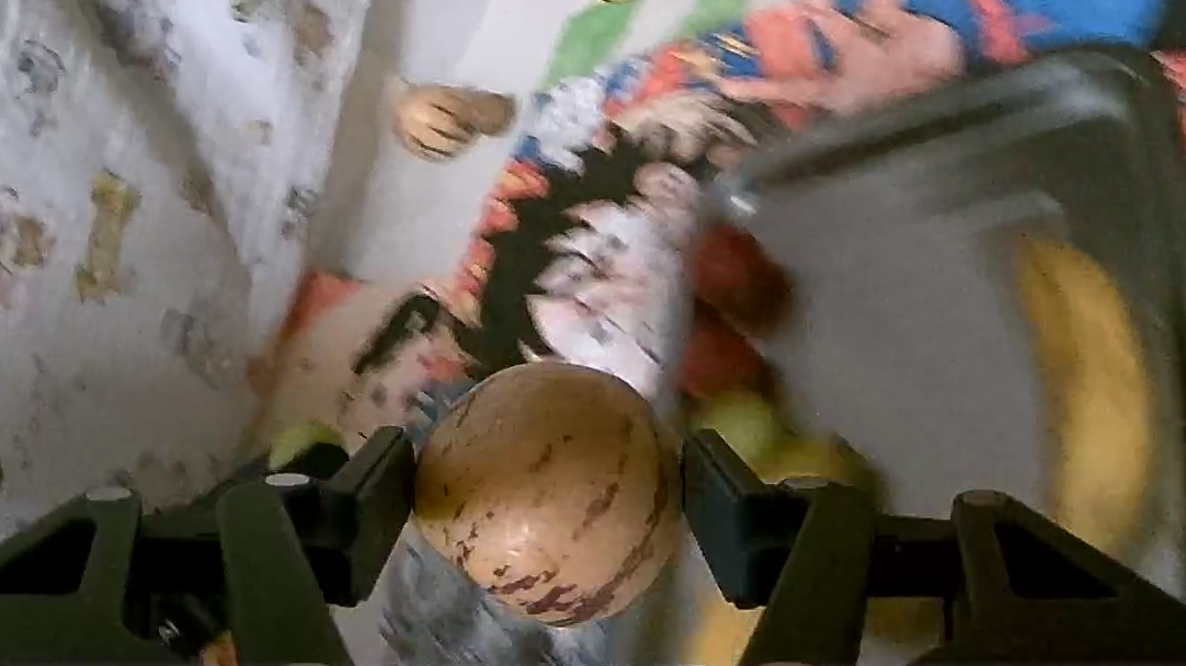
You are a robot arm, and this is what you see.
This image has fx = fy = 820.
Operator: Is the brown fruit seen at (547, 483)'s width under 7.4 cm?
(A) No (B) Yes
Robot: B
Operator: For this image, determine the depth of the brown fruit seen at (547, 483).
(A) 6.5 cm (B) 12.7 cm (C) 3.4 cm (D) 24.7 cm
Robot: B
